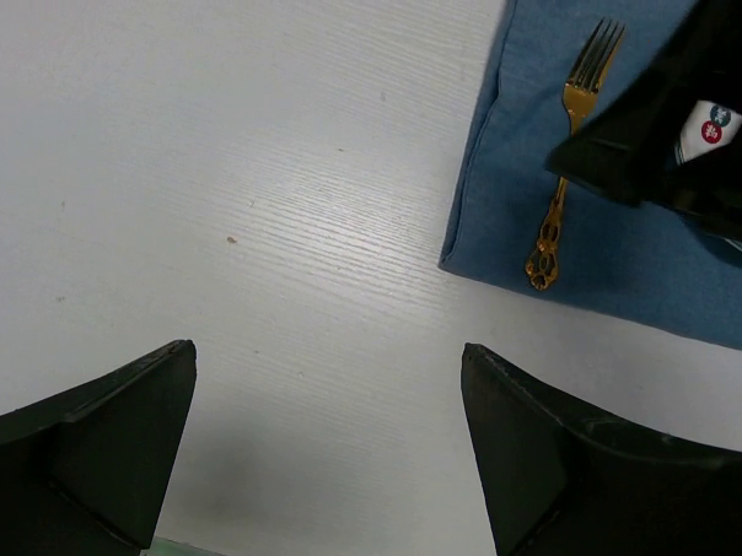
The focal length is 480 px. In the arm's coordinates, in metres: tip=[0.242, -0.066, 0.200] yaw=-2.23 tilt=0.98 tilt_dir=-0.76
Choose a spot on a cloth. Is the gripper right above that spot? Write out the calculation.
Cloth: at (635, 264)
Where the gripper would land: (294, 346)
Gap right in the image ~ 0.257 m
Gap up in the image ~ 0.064 m
Image right, in the arm's axes = (cos(yaw), sin(yaw)) = (cos(-2.23), sin(-2.23)) = (-0.612, -0.790)
Image up, in the arm's axes = (-sin(yaw), cos(yaw)) = (0.790, -0.612)
Move = gap right * image right + gap up * image up = 0.257 * (-0.612, -0.790) + 0.064 * (0.790, -0.612) = (-0.107, -0.242) m
Goal = tip + move = (0.242, -0.066) + (-0.107, -0.242) = (0.135, -0.308) m
Distance to move = sqrt((-0.107)**2 + (-0.242)**2) = 0.265 m
Lined up (within 0.02 m)? 0.265 >= 0.02, so no
